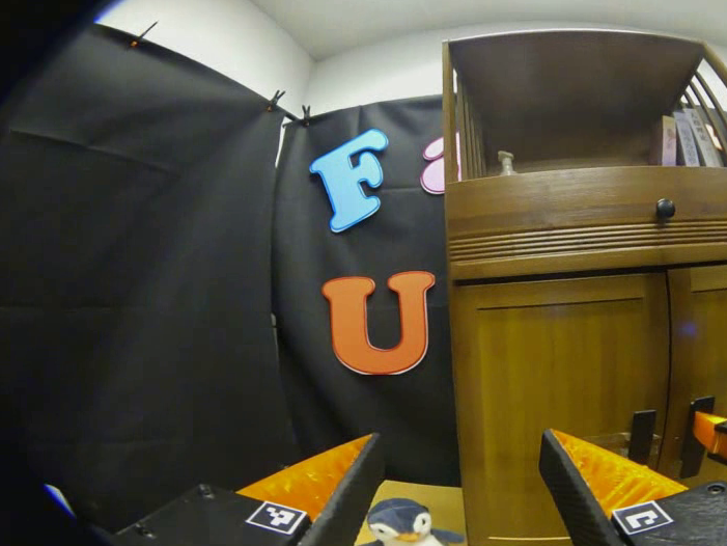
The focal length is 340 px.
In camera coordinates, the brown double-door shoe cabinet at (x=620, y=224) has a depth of 28.8 centimetres.
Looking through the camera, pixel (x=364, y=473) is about 11.4 centimetres away.
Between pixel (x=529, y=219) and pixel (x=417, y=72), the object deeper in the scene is pixel (x=417, y=72).
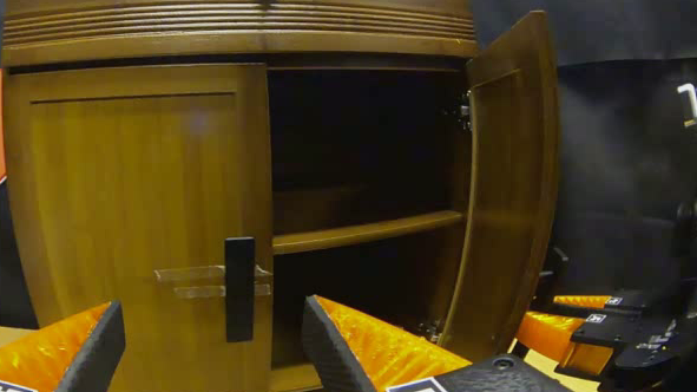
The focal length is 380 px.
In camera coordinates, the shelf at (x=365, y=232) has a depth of 44.4 centimetres.
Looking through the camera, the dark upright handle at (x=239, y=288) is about 38.1 centimetres away.
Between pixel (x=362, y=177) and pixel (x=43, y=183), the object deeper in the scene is pixel (x=362, y=177).
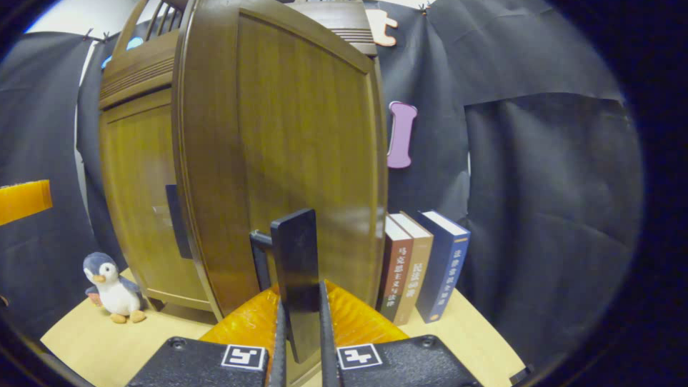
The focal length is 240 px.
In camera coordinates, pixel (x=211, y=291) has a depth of 12.0 centimetres.
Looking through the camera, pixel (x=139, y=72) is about 23.9 centimetres away.
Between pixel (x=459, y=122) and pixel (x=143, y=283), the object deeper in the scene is pixel (x=459, y=122).
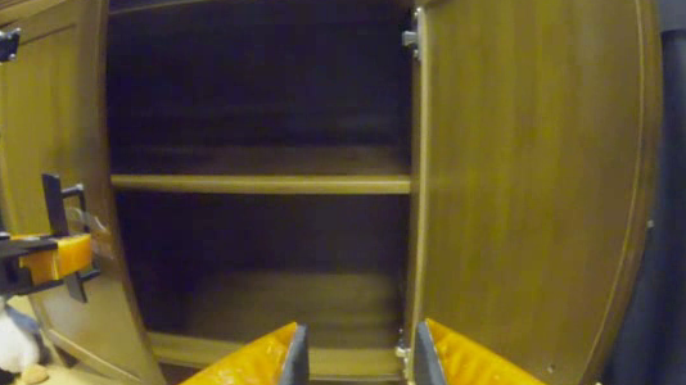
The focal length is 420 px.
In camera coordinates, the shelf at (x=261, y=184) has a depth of 40.1 centimetres.
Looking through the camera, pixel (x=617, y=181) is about 11.5 centimetres away.
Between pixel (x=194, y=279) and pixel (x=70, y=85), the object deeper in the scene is pixel (x=194, y=279).
